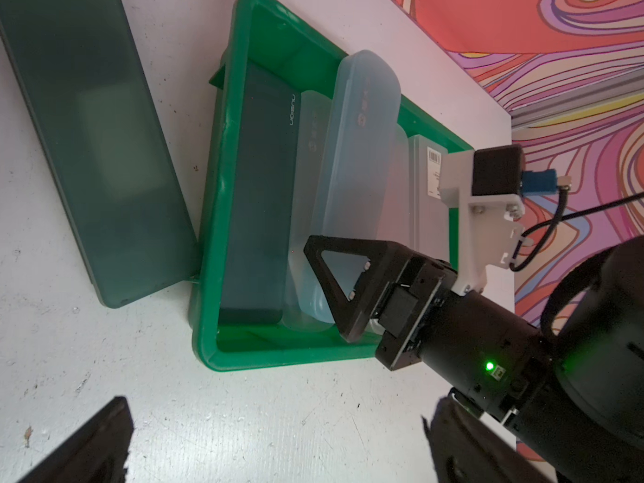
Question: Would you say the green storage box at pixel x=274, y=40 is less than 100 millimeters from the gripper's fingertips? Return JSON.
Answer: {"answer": false}

